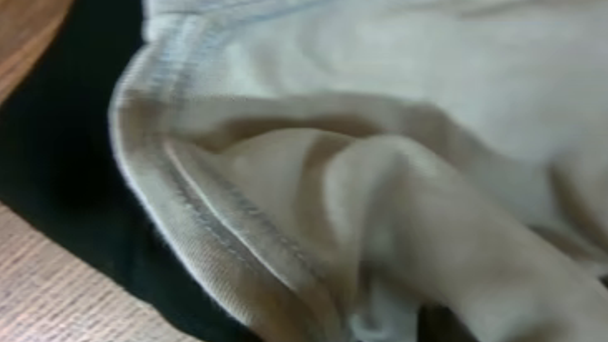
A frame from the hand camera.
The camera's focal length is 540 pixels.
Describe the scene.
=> A rumpled beige piece of fabric with stitched seams fills most of the view. Dark, nearly black fabric lies beside it on the left. Both rest on a brown surface with a wood-like grain.
Now determine: the point at (573, 85) or the surface at (291, 78), which is farther from the camera?
=> It's the surface at (291, 78).
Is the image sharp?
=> No, it's rather blurry.
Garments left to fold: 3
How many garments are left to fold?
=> There are 3 garments left to fold.
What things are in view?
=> A beige stitched cloth, a dark cloth and a brown wood-grain surface.
Quick one: depth of the black garment at (73, 151)? No need to be exact.
=> 15cm, roughly.
